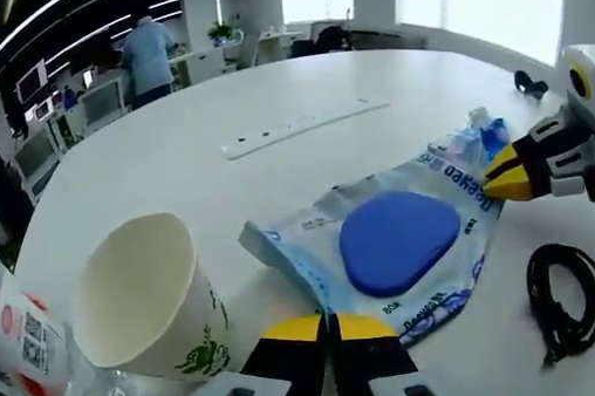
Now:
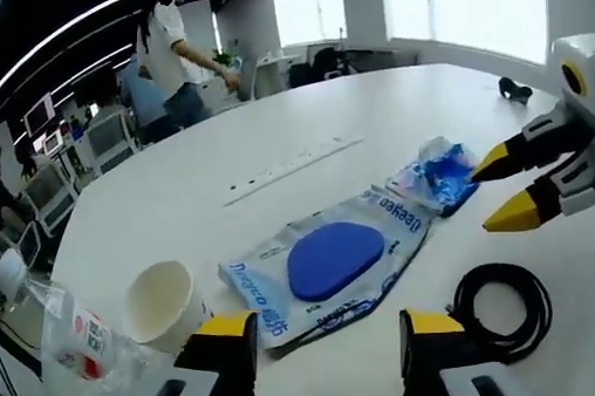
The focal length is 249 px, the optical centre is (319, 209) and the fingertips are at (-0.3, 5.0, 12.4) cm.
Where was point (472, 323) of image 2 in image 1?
[553, 308]
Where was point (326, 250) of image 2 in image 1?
[393, 226]
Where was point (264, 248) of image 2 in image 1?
[306, 216]
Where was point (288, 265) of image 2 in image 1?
[341, 244]
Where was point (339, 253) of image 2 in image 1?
[411, 231]
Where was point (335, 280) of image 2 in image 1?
[414, 267]
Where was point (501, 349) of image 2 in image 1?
[574, 337]
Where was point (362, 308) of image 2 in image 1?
[454, 304]
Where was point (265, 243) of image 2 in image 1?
[305, 210]
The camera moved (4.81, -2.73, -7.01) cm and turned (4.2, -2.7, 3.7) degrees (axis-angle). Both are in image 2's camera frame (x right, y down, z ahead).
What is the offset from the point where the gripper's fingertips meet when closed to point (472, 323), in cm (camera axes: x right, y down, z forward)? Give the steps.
In image 1: (553, 308)
Lens distortion: too large to triangulate
Estimated depth ≈ 16.2 cm
Right of the camera ≈ 12.8 cm
Down from the camera ≈ 9.5 cm
Offset = (right, down, depth) - fingertips = (12.8, 9.5, 16.2) - (-0.3, 5.0, 12.4) = (13.1, 4.5, 3.8) cm
Between the fingers? no
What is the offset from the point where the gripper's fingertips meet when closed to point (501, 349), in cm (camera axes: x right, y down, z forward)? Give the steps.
In image 1: (574, 337)
Lens distortion: too large to triangulate
Estimated depth ≈ 14.0 cm
Right of the camera ≈ 15.2 cm
Down from the camera ≈ 11.7 cm
Offset = (right, down, depth) - fingertips = (15.2, 11.7, 14.0) - (-0.3, 5.0, 12.4) = (15.5, 6.7, 1.6) cm
Between the fingers? no
